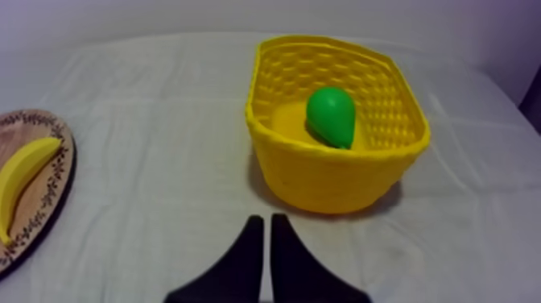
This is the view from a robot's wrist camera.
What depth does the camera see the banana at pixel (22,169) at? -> Approximately 27.2 cm.
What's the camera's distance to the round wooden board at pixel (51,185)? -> About 28.4 cm from the camera.
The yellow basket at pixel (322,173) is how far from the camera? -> Maybe 27.0 cm.
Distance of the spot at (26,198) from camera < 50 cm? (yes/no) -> yes
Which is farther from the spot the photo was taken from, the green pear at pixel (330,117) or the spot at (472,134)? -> It would be the spot at (472,134).
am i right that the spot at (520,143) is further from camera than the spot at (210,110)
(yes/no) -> yes
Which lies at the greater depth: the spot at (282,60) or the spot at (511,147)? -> That would be the spot at (511,147).
